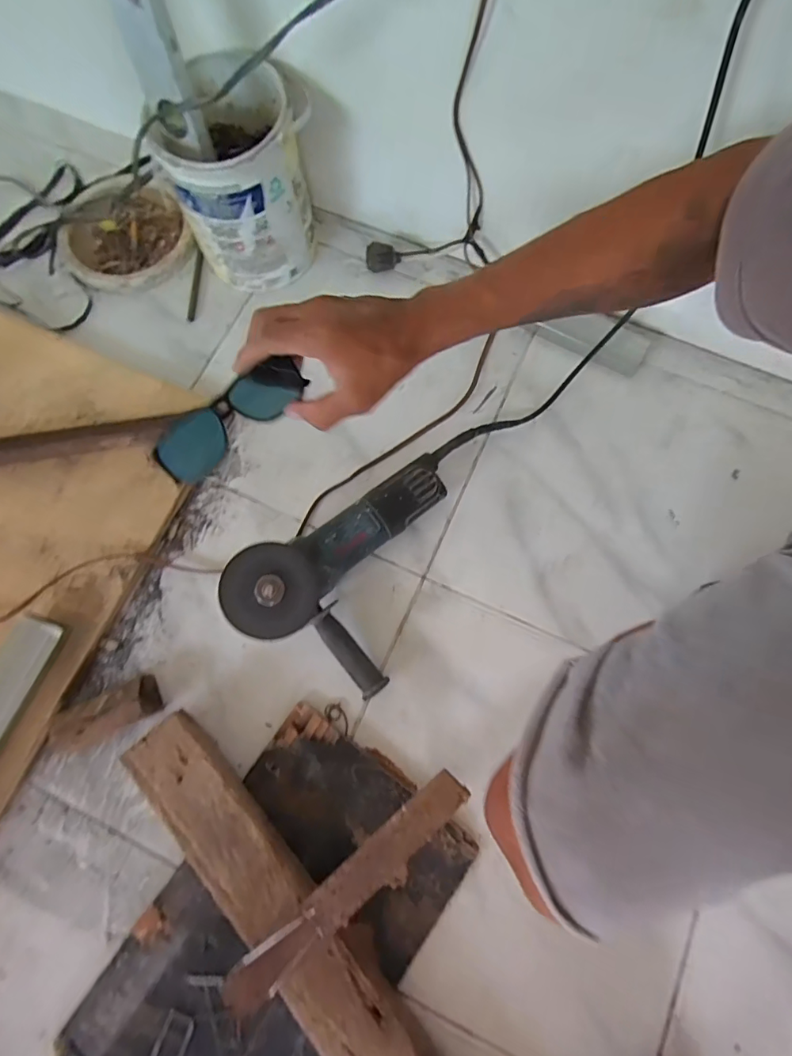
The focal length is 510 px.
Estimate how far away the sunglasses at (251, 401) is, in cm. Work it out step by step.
Edge pixels: (164, 471), (297, 360)
Real span: about 13.8 cm
Apparent span = sqrt((297 - 164)^2 + (471 - 360)^2) = 173 px
Distance from the camera = focal length * real span / apparent span = 510 * 13.8 / 173 = 40.7 cm
